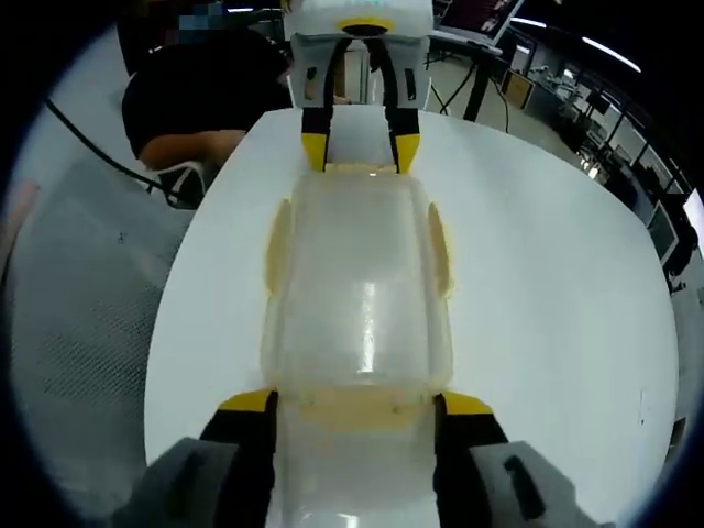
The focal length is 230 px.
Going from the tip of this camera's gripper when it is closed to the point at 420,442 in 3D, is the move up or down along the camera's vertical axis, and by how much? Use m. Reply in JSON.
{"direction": "down", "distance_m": 0.040}

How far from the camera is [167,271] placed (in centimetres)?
16.5

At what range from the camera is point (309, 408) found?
111mm

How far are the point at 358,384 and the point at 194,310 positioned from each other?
0.129m

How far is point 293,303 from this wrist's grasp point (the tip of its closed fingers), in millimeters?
65

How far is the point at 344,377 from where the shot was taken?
4.59 inches

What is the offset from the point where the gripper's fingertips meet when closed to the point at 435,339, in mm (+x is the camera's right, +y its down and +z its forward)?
(38, -20, 2)

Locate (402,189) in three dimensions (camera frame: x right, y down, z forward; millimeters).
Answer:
(40, -76, 179)

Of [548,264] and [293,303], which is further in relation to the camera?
[548,264]

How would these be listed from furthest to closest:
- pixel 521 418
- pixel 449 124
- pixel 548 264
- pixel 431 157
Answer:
pixel 449 124
pixel 431 157
pixel 548 264
pixel 521 418

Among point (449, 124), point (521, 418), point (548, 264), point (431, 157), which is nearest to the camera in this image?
point (521, 418)

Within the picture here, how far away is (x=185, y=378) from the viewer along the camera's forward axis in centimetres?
12.0

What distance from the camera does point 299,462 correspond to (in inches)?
4.02

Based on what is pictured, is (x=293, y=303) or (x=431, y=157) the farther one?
(x=431, y=157)

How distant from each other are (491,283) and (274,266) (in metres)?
0.157

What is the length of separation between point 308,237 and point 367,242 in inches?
1.61

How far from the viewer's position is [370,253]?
0.150m

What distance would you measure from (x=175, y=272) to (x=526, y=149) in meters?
0.513

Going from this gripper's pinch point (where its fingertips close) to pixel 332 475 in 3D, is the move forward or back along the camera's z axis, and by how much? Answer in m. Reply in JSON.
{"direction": "back", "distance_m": 0.029}

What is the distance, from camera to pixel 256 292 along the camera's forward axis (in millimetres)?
149

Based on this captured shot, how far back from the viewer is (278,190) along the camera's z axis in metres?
0.192

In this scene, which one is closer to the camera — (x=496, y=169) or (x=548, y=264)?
(x=548, y=264)

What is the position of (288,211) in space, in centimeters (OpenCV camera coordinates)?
(-4.8, -5.2, 16.3)

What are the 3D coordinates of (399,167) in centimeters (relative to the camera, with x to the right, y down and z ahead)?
(3.9, -9.6, 17.7)

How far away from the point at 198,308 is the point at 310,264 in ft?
0.305

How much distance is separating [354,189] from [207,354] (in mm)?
166

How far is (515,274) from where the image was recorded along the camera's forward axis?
15.7 centimetres
